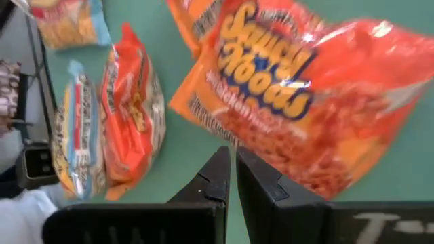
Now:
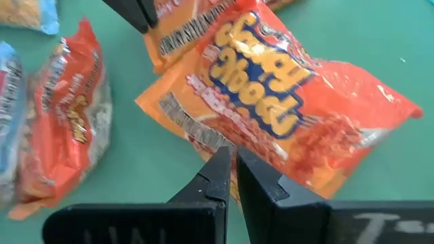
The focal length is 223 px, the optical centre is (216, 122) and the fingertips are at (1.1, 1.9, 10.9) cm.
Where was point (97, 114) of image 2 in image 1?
[152, 106]
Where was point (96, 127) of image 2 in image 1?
[153, 117]
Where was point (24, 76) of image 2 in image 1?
[93, 85]
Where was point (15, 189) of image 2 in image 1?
[106, 176]
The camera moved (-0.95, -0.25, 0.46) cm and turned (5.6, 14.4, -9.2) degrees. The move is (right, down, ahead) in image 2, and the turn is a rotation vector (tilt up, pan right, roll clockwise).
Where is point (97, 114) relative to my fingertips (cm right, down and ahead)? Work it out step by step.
Match in image 1: (152, 106)
Lens distortion: small
With the camera's turn undone = (152, 106) rotated by (-5.6, -14.4, 9.2) degrees = (88, 111)
Disparity in x = 88 - 97 = -9 px, too small to triangulate
Depth ≈ 18.5 cm
Right of the camera = (x - centre x) * depth / focal length = (97 - 216) * 18.5 / 223 = -9.9 cm
Down from the camera = (y - centre y) * depth / focal length = (114 - 122) * 18.5 / 223 = -0.7 cm
From the fingertips = (right, down, depth) - fingertips = (-9.9, -0.7, 18.5) - (1.1, 1.9, 10.9) = (-11.0, -2.6, 7.6) cm
Between the fingers? no
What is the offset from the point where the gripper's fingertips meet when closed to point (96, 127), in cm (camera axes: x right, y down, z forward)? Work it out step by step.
Match in image 1: (153, 117)
Lens distortion: small
With the camera's turn undone = (153, 117) rotated by (-5.6, -14.4, 9.2) degrees = (87, 123)
Disparity in x = 87 - 96 = -9 px, too small to triangulate
Depth ≈ 17.8 cm
Right of the camera = (x - centre x) * depth / focal length = (96 - 216) * 17.8 / 223 = -9.6 cm
Down from the camera = (y - centre y) * depth / focal length = (127 - 122) * 17.8 / 223 = 0.4 cm
From the fingertips = (right, down, depth) - fingertips = (-9.6, 0.4, 17.8) - (1.1, 1.9, 10.9) = (-10.7, -1.5, 6.9) cm
Between the fingers? no
